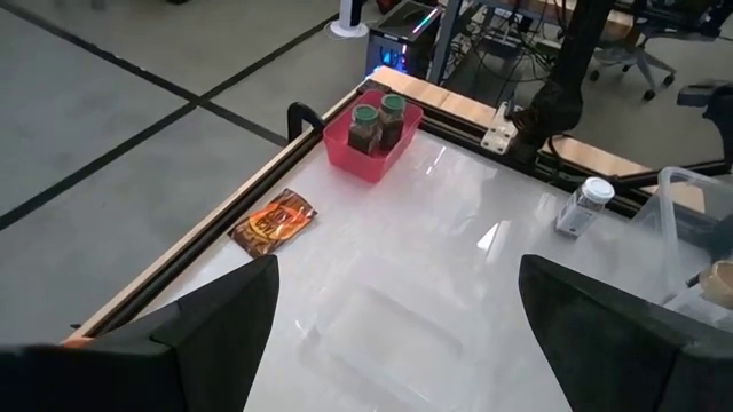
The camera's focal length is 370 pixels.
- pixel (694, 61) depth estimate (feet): 9
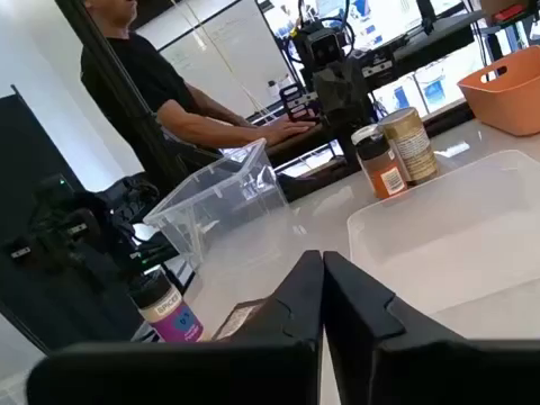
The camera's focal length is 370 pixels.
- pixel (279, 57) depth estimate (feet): 11
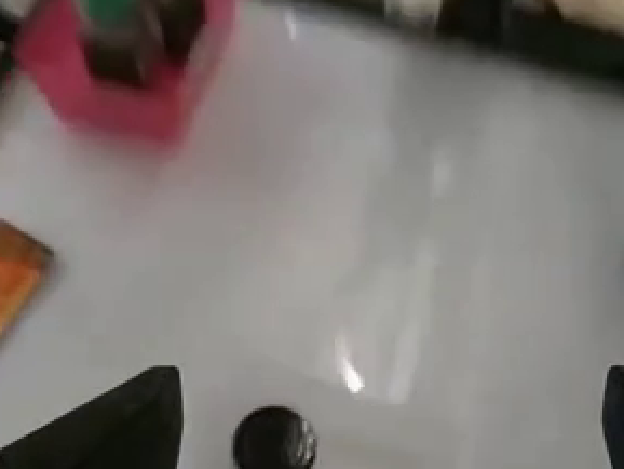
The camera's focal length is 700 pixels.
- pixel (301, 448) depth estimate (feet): 1
